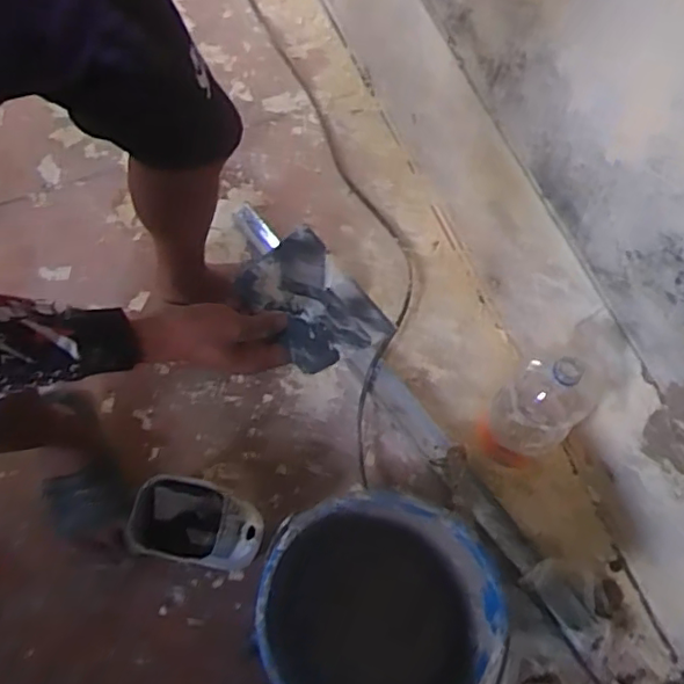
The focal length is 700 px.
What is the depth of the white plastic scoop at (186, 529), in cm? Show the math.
Endpoints: (131, 509), (263, 536)
Real size: about 19.3 cm
Size in pixels = sqrt((263 - 131)^2 + (536 - 509)^2) = 135 px
Distance from the camera = focal length * real size / size in pixels = 700 * 19.3 / 135 = 100.1 cm
